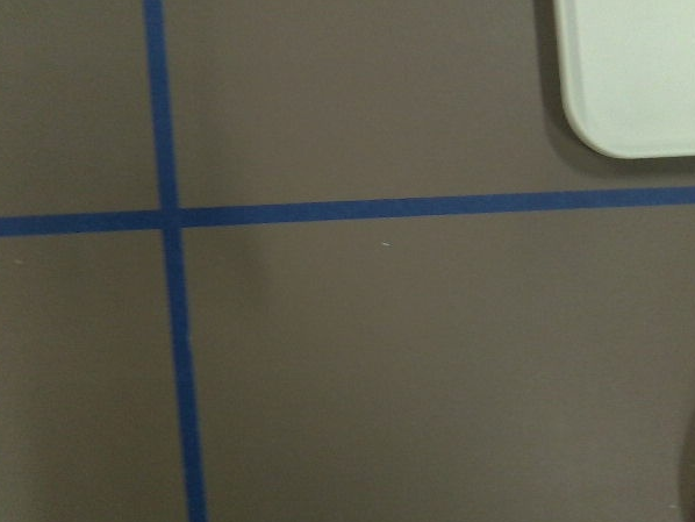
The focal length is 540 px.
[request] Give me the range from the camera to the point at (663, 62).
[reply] Close to 11.8 inches.
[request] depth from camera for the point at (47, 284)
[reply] Somewhere near 11.0 inches.
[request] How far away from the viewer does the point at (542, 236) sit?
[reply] Maybe 11.7 inches.
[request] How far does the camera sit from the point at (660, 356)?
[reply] 11.8 inches, roughly.
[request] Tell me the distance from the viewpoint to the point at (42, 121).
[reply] Around 11.1 inches.
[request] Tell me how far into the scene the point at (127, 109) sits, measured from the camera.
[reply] The camera is 11.2 inches from the point at (127, 109).
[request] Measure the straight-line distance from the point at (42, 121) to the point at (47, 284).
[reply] Approximately 3.3 inches.
